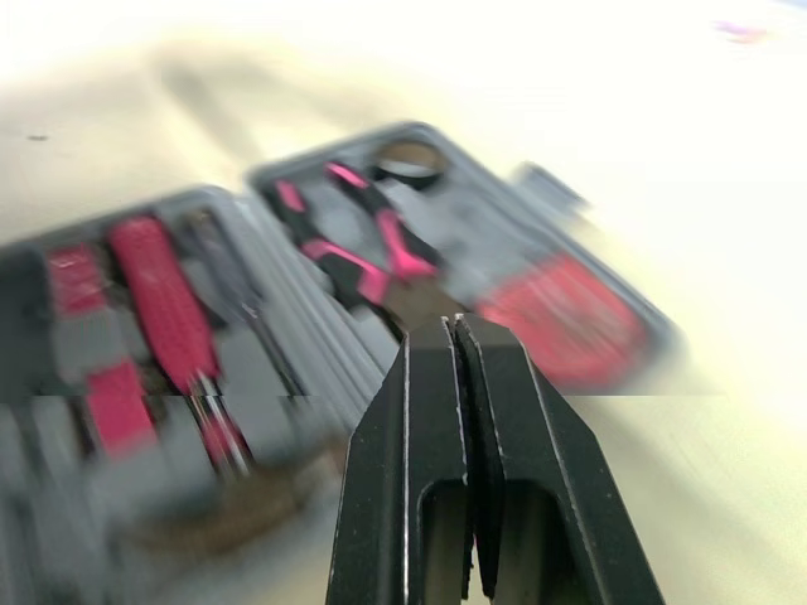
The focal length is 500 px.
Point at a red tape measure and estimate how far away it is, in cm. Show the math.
Position in the image: (581, 334)
Edges: (519, 276), (623, 376)
Size in pixels = sqrt((623 - 519)^2 + (376 - 276)^2) = 144 px
True size ≈ 6.1 cm
Depth = focal length * true size / size in pixels = 500 * 6.1 / 144 = 21.2 cm
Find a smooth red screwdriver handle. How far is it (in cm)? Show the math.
Position in the image: (169, 311)
Edges: (139, 315), (192, 292)
Size in pixels = sqrt((192 - 139)^2 + (315 - 292)^2) = 58 px
True size ≈ 2.3 cm
Depth = focal length * true size / size in pixels = 500 * 2.3 / 58 = 19.8 cm
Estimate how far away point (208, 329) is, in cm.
19.9
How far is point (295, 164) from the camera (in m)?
0.266
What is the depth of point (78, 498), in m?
0.157
